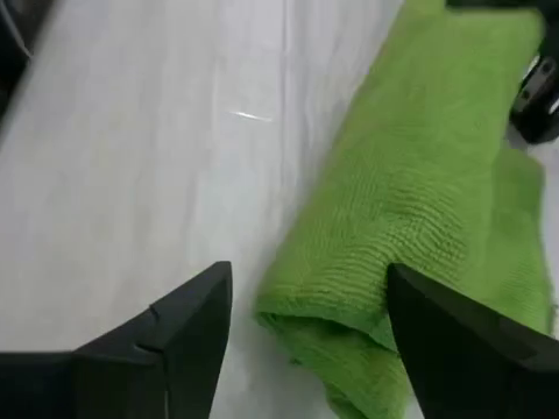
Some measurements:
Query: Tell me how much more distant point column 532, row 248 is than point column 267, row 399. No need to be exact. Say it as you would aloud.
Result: two inches
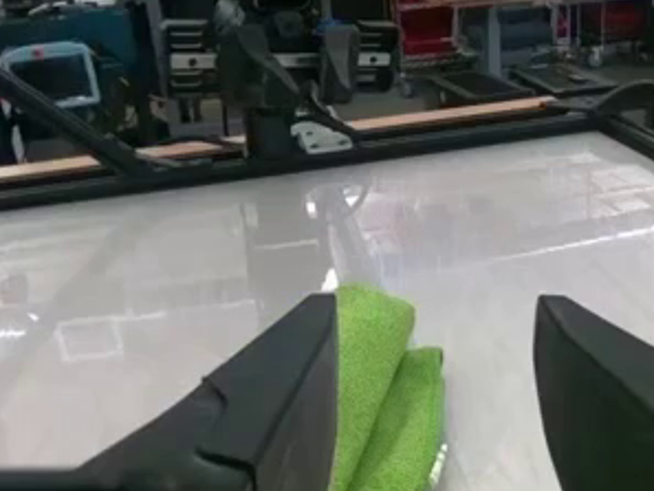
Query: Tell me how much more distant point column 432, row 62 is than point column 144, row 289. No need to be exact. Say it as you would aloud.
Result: one hundred sixteen inches
